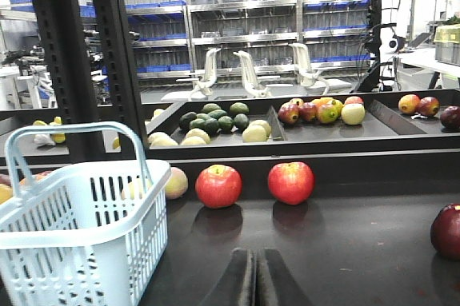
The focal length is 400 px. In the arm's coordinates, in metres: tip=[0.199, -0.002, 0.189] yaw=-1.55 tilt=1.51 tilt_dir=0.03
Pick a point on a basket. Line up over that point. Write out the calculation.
Basket: pixel (84, 236)
Spot straight below the gripper: below the image
Gap right in the image ≈ -0.191 m
Gap up in the image ≈ 0.280 m
Image right, in the arm's axes = (cos(yaw), sin(yaw)) = (cos(-1.55), sin(-1.55)) = (0.021, -1.000)
Image up, in the arm's axes = (-sin(yaw), cos(yaw)) = (1.000, 0.021)
Move = gap right × image right + gap up × image up = -0.191 × (0.021, -1.000) + 0.280 × (1.000, 0.021) = (0.276, 0.197) m
Goal = tip + move = (0.199, -0.002) + (0.276, 0.197) = (0.475, 0.195) m
Distance to move = √(0.276² + 0.197²) = 0.339 m
Lined up before moving (within 0.02 m)? 0.339 ≥ 0.02, so no
